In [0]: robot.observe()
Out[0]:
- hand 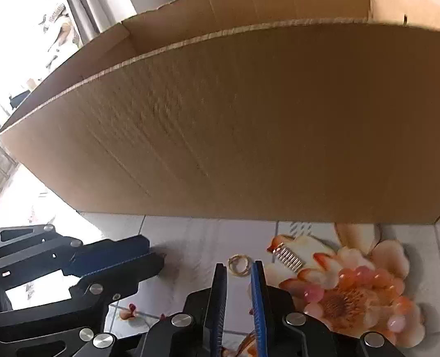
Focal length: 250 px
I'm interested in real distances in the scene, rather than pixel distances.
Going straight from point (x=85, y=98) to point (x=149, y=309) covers 4.7 in.
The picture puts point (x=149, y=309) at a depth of 5.2 in.
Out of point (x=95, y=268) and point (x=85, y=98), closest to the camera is point (x=85, y=98).
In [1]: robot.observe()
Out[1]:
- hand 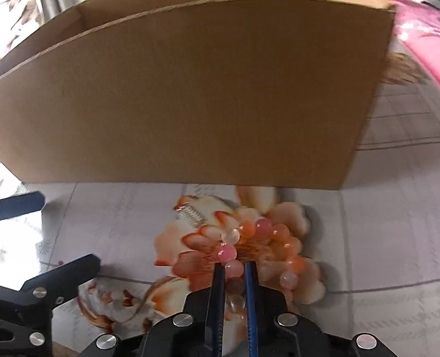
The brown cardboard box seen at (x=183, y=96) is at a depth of 4.0 in.
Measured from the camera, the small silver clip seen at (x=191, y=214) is 5.9 in away.
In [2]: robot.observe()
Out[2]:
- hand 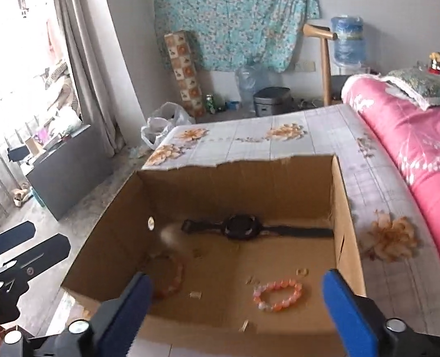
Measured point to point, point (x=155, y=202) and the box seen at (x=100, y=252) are 5.5 in apart.
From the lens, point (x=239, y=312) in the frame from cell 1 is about 4.3 in away.
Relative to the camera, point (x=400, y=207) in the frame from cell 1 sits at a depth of 4.8 in.
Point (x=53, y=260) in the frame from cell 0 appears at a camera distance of 4.7 in.
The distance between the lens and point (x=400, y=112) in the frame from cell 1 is 6.3 in.
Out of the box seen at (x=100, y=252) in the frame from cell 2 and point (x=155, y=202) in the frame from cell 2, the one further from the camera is point (x=155, y=202) in the frame from cell 2.
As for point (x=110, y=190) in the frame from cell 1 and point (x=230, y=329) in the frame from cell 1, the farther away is point (x=110, y=190) in the frame from cell 1.
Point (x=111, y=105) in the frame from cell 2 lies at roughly 71.3 in from the camera.
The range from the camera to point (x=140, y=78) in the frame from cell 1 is 3.7 in.
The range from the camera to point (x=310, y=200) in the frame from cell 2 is 13.2 in.
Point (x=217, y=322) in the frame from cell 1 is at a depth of 2.9 in.
